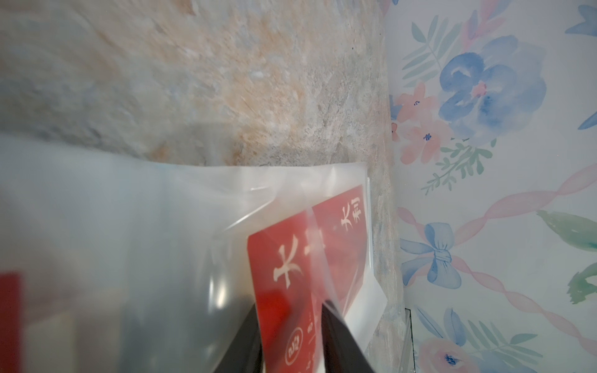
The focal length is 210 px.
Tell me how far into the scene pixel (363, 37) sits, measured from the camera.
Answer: 27.6 cm
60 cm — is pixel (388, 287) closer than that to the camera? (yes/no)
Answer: yes
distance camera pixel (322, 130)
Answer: 17.9 cm
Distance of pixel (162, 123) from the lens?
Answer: 7.7 cm
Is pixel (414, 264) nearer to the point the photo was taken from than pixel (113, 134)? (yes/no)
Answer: no
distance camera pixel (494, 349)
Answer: 43.4 cm
